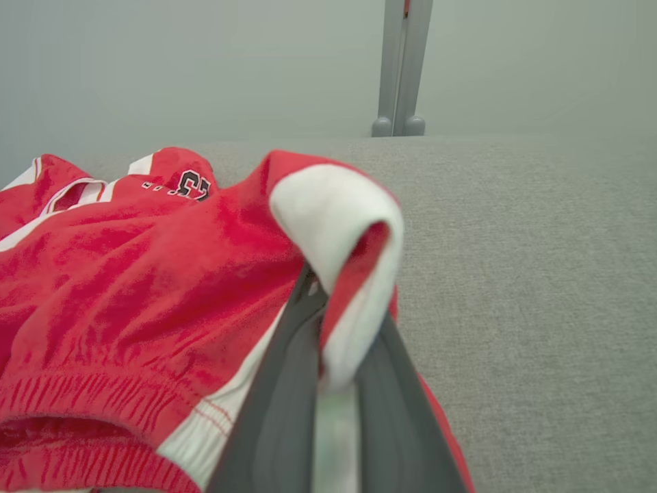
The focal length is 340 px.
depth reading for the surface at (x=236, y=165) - 319 millimeters
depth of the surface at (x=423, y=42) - 566 millimeters
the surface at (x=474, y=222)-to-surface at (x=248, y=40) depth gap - 304 millimeters
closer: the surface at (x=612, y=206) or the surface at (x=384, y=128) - the surface at (x=612, y=206)
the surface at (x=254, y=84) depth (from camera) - 604 millimeters
